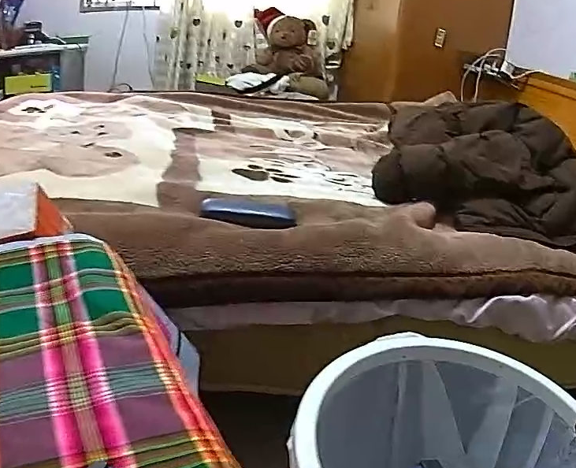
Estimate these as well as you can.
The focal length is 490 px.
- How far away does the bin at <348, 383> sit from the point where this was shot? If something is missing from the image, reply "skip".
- about 32.4 centimeters
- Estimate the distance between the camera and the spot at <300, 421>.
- about 26.9 centimeters
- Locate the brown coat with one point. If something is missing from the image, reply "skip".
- <506, 170>
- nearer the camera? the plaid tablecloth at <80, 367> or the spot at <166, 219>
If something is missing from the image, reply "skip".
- the plaid tablecloth at <80, 367>
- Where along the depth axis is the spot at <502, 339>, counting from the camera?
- about 69.4 centimeters
